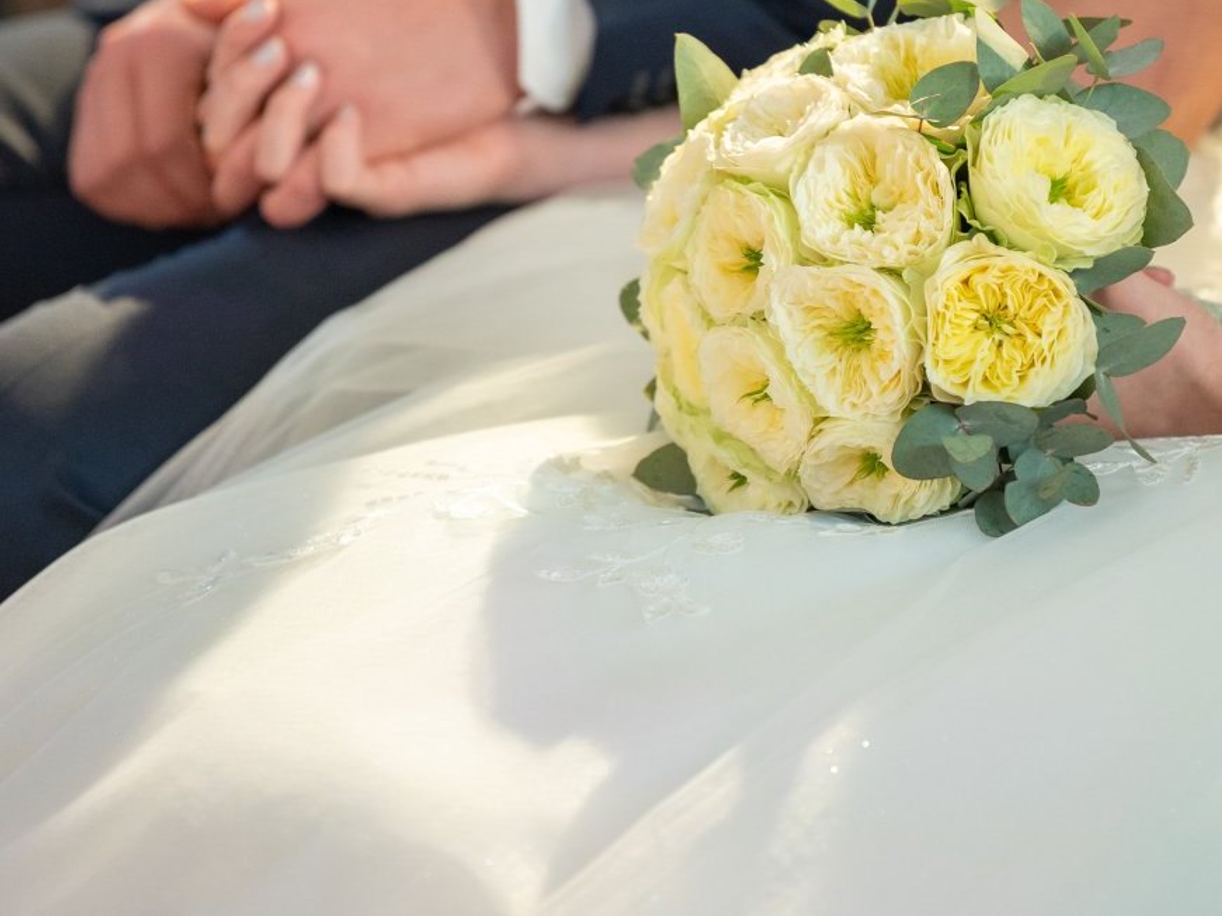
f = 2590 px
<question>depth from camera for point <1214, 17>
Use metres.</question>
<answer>I'd estimate 1.237 m.</answer>
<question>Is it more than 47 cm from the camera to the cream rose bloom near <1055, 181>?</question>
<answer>Yes</answer>
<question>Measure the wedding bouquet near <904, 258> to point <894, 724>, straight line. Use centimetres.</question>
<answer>I get 15.8 cm.</answer>
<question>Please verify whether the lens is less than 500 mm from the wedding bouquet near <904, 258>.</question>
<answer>No</answer>
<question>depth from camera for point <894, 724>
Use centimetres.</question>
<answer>85.6 cm or so.</answer>
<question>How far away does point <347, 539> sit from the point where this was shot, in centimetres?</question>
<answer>Its depth is about 94.4 cm.</answer>
